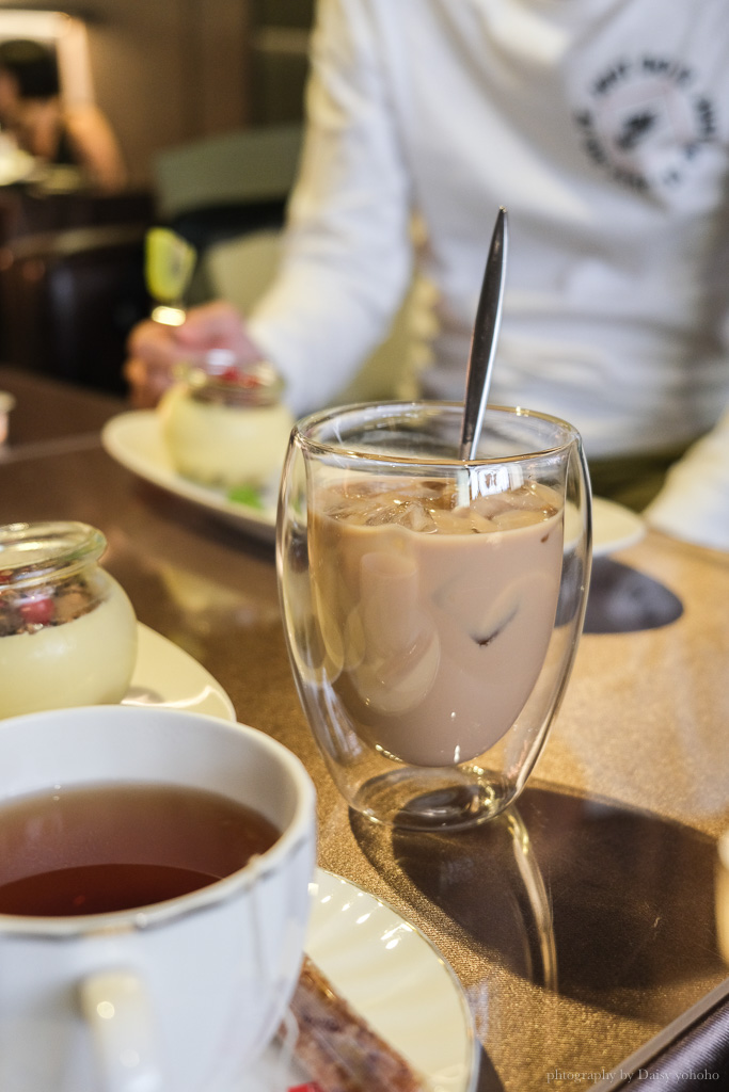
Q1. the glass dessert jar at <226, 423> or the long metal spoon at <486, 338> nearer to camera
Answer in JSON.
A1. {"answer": "long metal spoon"}

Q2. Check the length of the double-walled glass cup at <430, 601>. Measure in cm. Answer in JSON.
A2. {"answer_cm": 12.4}

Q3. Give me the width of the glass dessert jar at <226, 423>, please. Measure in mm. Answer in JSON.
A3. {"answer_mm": 65}

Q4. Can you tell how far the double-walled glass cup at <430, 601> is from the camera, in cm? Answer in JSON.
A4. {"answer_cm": 44.6}

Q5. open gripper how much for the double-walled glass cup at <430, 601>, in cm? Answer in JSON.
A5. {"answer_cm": 8.9}

